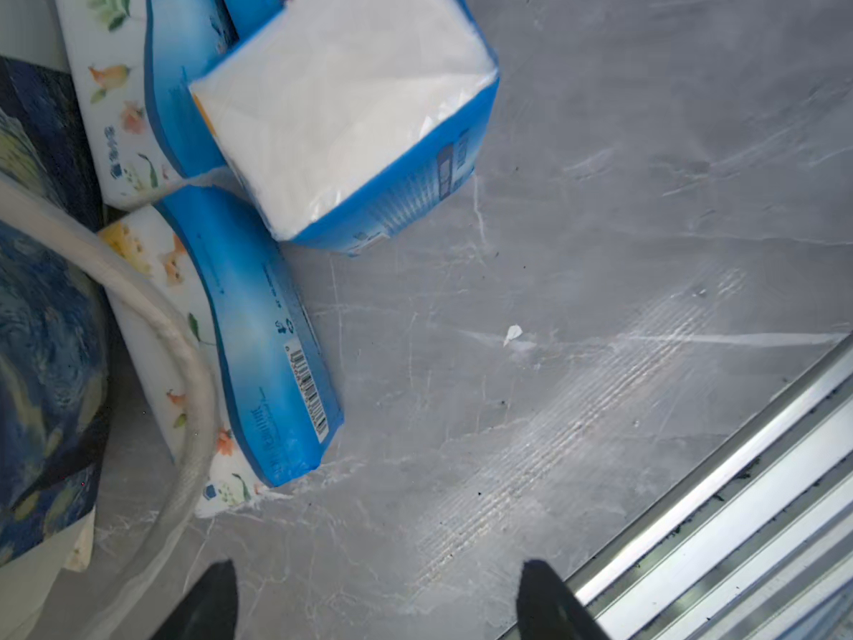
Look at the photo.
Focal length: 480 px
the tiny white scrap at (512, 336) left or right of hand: right
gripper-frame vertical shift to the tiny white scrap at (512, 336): down 50 mm
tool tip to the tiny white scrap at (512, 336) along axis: 186 mm
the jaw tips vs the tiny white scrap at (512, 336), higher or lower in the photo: lower
